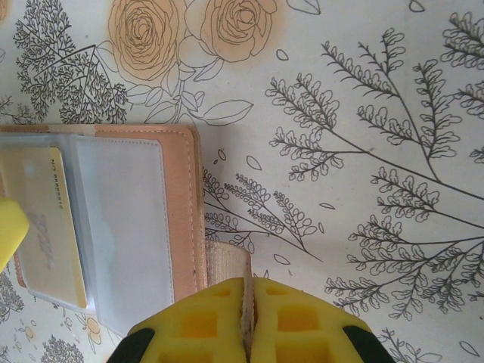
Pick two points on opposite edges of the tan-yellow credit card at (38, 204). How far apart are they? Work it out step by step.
True size ≈ 9.3 cm
Opposite edges: (28, 147), (55, 300)
Size in pixels = √((55 − 28)² + (300 − 147)²) = 155 px
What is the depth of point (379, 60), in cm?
8.3
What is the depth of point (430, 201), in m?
0.08
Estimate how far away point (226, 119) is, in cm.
10.7
